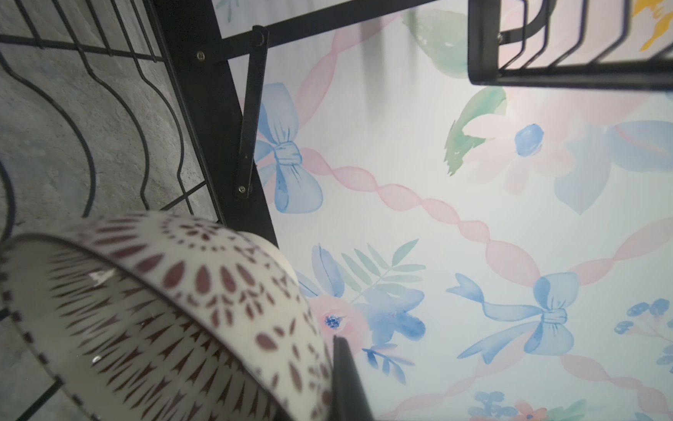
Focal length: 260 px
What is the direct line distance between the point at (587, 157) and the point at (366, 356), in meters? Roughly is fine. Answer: 0.38 meters
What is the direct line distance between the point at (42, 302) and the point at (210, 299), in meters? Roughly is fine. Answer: 0.08 meters
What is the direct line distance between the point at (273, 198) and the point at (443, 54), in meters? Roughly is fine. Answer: 0.23 meters
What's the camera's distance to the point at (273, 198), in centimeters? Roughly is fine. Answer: 32 centimeters
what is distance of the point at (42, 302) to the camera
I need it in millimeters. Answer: 83 millimeters
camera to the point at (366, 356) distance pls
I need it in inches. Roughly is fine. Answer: 17 inches
